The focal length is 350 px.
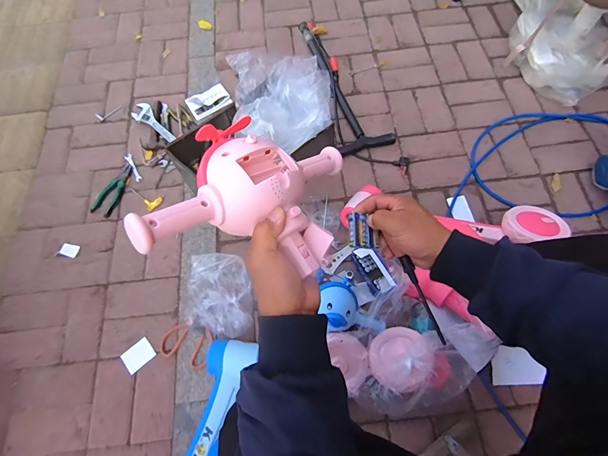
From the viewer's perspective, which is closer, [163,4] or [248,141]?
[248,141]

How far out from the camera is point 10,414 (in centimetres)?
85.6

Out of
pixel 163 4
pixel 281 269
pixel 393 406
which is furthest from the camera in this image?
pixel 163 4

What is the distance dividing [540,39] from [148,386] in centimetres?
152.5

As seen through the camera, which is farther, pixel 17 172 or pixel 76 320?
pixel 17 172

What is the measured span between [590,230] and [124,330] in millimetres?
1281

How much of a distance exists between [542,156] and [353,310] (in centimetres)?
79.2

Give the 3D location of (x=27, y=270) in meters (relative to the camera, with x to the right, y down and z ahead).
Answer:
(-0.785, 0.121, 1.000)

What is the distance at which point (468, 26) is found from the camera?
1.341 m

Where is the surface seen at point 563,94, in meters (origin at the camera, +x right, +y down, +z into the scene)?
(0.817, -0.419, 1.110)

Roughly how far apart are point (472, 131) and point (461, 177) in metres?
0.181

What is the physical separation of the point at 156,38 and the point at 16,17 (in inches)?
22.78

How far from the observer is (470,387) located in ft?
2.742

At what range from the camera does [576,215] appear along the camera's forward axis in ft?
3.325

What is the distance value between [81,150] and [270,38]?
30.91 inches

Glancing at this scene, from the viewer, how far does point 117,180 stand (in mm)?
1102

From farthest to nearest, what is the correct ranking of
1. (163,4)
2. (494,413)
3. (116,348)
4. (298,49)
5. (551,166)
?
(163,4)
(298,49)
(551,166)
(116,348)
(494,413)

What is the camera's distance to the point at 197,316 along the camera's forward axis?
34.76 inches

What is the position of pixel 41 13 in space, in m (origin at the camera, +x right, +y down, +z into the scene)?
(-1.056, -0.862, 1.419)

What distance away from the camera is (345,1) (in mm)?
1405

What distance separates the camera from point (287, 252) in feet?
1.274

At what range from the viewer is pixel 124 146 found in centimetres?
116.2

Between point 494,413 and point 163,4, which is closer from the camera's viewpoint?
point 494,413
